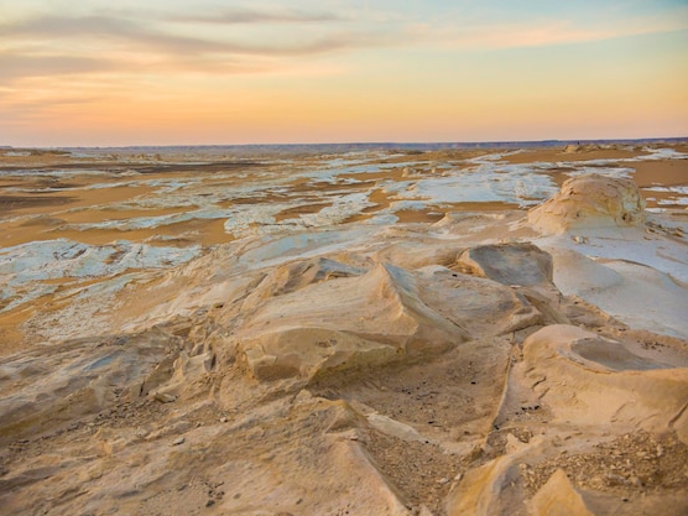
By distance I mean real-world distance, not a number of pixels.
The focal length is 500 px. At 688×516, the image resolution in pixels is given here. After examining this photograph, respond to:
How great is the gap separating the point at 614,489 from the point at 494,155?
5301 centimetres

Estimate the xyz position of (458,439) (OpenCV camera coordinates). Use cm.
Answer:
(81, 129, 355)

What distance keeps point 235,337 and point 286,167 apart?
41.9 metres

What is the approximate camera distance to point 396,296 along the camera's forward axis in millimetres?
5052

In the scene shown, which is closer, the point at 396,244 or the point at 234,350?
the point at 234,350

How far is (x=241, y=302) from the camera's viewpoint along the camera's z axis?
258 inches

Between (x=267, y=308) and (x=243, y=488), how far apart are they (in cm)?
273

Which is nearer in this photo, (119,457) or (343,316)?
(119,457)

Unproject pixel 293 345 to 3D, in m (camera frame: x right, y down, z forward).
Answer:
(-0.46, 0.81, 4.56)

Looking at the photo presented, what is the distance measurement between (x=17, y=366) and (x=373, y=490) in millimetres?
4352

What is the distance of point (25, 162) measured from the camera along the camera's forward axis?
54.6 m

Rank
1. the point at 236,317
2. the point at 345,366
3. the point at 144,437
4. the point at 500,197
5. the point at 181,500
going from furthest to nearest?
the point at 500,197
the point at 236,317
the point at 345,366
the point at 144,437
the point at 181,500

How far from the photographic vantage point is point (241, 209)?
2013 cm

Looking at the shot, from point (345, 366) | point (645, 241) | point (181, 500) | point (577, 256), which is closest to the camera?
point (181, 500)

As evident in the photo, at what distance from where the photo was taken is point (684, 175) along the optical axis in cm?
2676

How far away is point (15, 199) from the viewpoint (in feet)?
78.3

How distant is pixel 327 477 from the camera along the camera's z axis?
306 cm

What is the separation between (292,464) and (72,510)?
135 cm

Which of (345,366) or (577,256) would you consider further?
(577,256)

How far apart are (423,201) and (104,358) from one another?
53.7 ft

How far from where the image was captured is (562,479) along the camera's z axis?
2650 mm

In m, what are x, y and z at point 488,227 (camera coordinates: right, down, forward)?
(3.66, -0.79, 12.75)

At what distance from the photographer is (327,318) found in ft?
16.0
